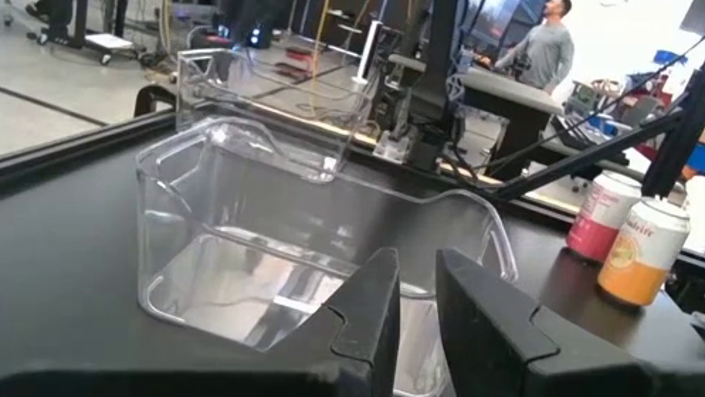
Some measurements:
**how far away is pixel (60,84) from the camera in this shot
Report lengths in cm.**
That's 352.3 cm.

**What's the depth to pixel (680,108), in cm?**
It's roughly 68.2 cm from the lens.

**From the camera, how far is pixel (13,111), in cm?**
The camera is 289.7 cm from pixel (13,111).

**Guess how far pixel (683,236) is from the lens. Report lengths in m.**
0.505 m or so.

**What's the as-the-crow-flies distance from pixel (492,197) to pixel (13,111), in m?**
That's roughly 3.172 m.

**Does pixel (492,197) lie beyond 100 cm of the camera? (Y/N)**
N.

